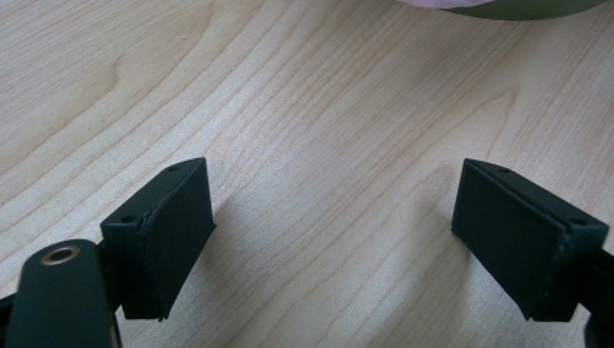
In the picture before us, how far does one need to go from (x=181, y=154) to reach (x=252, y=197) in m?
0.03

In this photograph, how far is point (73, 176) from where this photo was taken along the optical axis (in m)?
0.11

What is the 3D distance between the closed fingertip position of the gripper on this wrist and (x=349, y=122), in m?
0.03

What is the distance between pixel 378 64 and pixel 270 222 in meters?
0.08

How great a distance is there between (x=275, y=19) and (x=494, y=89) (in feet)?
0.33

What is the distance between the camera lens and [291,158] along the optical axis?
0.11m

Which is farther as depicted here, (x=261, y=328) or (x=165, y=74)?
(x=165, y=74)

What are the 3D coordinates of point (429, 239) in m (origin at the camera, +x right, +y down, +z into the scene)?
(0.039, 0.021, 0.100)

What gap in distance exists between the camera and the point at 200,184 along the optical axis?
84 mm

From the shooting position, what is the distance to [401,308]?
92 mm

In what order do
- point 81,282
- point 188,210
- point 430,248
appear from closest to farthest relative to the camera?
point 81,282 → point 188,210 → point 430,248

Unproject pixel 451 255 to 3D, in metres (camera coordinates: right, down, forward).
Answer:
(0.045, 0.026, 0.098)

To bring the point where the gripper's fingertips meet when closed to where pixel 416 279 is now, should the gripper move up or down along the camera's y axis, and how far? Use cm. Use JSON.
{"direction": "down", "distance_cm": 2.4}

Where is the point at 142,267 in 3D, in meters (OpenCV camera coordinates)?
(-0.033, 0.019, 0.062)

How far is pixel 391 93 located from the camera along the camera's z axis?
12.6cm

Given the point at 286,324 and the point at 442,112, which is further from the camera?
the point at 442,112

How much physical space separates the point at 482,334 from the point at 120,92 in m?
0.15

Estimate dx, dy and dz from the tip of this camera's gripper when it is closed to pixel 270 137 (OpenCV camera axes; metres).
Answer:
(-0.023, -0.021, 0.004)

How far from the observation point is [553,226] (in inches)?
2.35

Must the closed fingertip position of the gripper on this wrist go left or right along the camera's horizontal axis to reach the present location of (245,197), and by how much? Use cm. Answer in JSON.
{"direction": "left", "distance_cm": 3.0}

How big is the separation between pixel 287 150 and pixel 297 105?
0.02 meters

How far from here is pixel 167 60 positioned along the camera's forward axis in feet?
0.44

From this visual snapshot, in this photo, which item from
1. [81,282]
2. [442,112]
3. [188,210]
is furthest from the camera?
[442,112]

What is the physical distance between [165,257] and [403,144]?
0.09 m

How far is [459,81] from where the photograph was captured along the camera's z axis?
0.13m

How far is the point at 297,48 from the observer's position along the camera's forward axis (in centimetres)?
13.7

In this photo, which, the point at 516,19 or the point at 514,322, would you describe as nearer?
the point at 514,322
